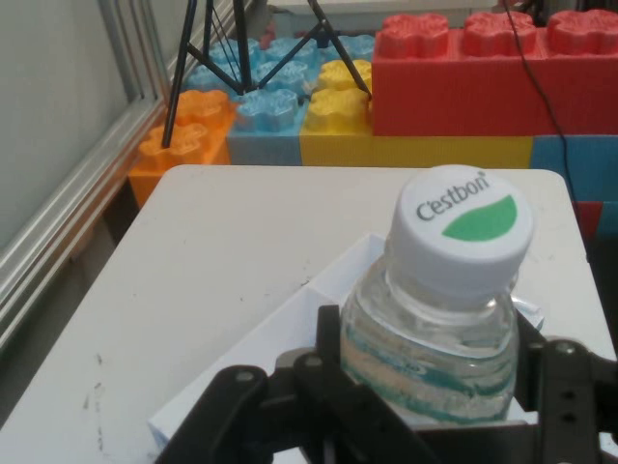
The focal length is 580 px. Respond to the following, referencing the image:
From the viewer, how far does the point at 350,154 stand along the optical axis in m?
1.187

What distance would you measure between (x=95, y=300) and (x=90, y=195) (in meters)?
0.364

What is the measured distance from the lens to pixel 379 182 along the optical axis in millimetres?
854

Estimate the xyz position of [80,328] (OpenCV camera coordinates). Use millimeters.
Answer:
(-260, 111, 669)

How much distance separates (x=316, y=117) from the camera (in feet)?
3.872

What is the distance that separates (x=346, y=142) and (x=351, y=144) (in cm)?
1.0

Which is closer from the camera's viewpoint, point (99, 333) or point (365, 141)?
point (99, 333)

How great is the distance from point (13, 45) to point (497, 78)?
0.806 m

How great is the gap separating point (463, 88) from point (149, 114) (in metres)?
0.625

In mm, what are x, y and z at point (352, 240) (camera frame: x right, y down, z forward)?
(56, 12, 755)

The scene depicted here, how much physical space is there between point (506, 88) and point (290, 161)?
1.448 ft

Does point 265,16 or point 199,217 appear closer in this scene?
point 199,217

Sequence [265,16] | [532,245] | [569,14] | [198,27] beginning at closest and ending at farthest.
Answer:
[532,245] → [569,14] → [198,27] → [265,16]

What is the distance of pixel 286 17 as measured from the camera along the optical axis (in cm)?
159.8

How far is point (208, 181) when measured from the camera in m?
0.893

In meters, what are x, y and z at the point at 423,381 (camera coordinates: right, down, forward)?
(0.028, 0.037, 0.144)

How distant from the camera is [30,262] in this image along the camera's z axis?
85.8 centimetres

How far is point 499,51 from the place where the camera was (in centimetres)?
103.5

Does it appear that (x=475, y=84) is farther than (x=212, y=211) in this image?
Yes

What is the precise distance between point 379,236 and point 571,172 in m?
0.677

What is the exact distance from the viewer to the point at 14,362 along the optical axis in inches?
36.86

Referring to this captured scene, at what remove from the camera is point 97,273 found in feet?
3.829

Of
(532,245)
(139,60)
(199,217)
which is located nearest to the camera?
(532,245)
